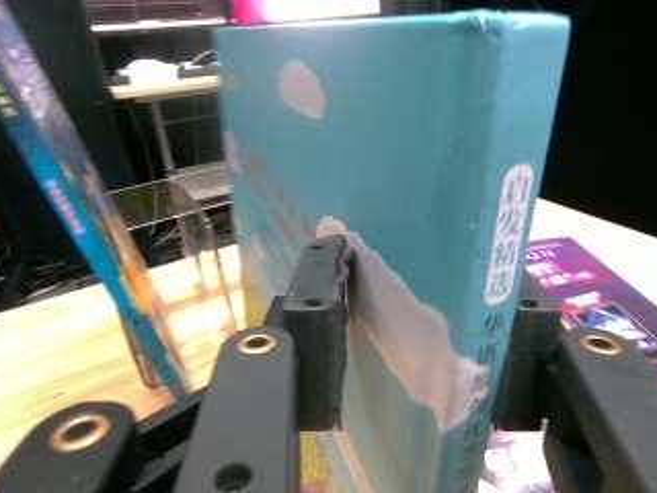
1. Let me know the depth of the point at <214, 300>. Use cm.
47.7 cm
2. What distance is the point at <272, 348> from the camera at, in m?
0.070 m
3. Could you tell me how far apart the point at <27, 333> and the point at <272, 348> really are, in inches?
19.1 in
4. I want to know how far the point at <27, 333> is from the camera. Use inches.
17.9 in
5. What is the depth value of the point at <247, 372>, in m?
0.065 m
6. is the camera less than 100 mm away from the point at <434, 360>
yes
